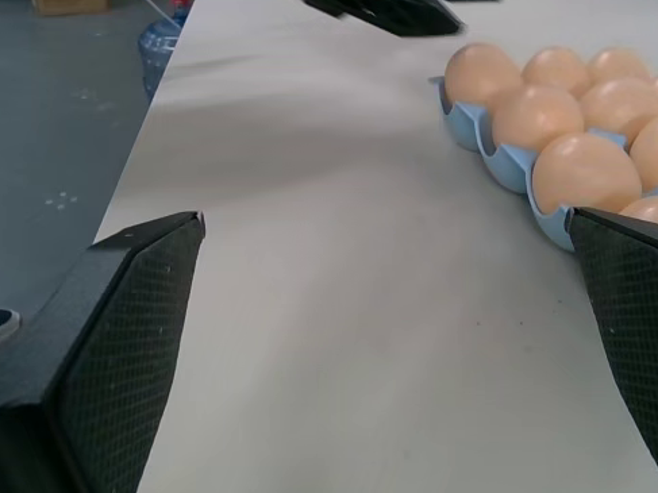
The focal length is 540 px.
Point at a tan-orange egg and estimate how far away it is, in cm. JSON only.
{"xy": [583, 170], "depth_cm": 21.3}
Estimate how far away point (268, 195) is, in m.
0.258
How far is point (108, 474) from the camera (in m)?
0.064
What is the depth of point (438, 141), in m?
0.309
